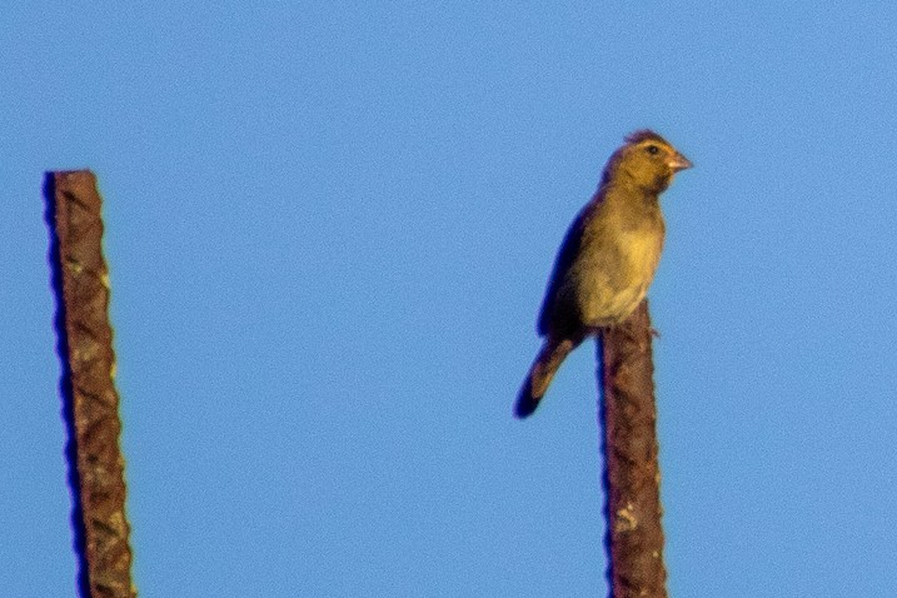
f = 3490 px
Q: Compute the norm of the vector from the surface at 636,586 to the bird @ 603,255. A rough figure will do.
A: approximately 31 centimetres
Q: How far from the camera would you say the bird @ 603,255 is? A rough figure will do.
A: approximately 146 centimetres
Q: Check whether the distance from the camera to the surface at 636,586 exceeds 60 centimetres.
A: yep
